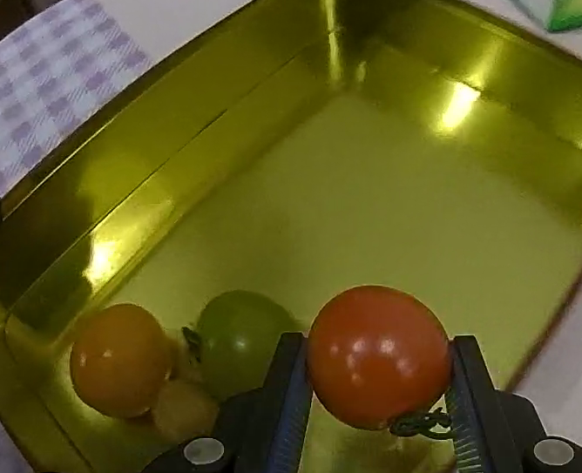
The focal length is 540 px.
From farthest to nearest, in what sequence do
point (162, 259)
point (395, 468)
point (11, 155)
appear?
point (11, 155) > point (162, 259) > point (395, 468)

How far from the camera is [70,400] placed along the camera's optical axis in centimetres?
19.1

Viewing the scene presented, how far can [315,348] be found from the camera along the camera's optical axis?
109 mm

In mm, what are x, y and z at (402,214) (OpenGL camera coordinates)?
(45, 9, -212)

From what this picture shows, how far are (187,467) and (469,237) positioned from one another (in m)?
0.15

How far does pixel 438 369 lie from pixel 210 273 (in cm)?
12.5

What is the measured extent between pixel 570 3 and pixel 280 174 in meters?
0.18

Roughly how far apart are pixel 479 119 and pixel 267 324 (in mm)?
139

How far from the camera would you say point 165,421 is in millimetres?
161

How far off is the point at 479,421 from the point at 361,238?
0.13 meters

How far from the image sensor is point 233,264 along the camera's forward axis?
21.1cm

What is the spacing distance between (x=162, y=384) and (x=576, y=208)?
17.4cm

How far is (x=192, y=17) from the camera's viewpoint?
304mm

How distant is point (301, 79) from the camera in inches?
10.13

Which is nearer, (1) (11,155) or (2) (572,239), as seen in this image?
(2) (572,239)

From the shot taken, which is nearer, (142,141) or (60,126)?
(142,141)

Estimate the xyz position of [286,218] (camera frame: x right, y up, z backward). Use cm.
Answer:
(-0.2, 0.7, -21.9)

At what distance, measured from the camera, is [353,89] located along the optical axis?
0.25 m

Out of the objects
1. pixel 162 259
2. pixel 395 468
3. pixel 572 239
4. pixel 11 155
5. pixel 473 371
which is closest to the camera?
pixel 473 371

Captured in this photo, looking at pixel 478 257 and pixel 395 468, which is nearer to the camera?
pixel 395 468

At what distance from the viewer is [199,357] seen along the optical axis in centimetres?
16.6

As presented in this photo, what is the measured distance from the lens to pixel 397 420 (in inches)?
4.09

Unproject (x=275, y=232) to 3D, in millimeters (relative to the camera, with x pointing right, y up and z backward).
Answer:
(-6, 2, -216)
